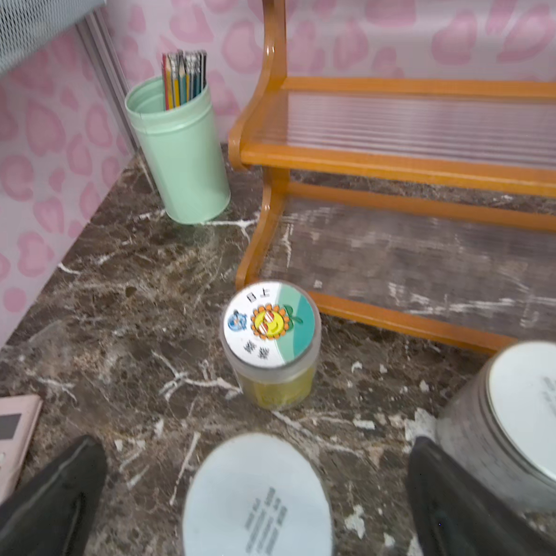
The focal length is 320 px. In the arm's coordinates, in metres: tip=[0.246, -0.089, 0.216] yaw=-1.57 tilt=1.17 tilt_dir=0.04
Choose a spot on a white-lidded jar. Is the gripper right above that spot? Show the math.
White-lidded jar: at (256, 500)
Spot straight below the gripper: (270, 496)
Gap right in the picture: about -0.007 m
Gap up in the picture: about -0.002 m
Picture right, in the arm's axes = (cos(yaw), sin(yaw)) = (cos(-1.57), sin(-1.57)) = (0.001, -1.000)
Picture up, in the arm's axes = (-sin(yaw), cos(yaw)) = (1.000, 0.001)
Move = gap right * picture right + gap up * picture up = -0.007 * (0.001, -1.000) + (-0.002) * (1.000, 0.001) = (-0.002, 0.007) m
Goal = tip + move = (0.246, -0.089) + (-0.002, 0.007) = (0.244, -0.082) m
Distance to move = sqrt((-0.002)^2 + 0.007^2) = 0.007 m
Lined up (within 0.02 m)? 0.007 < 0.02, so yes
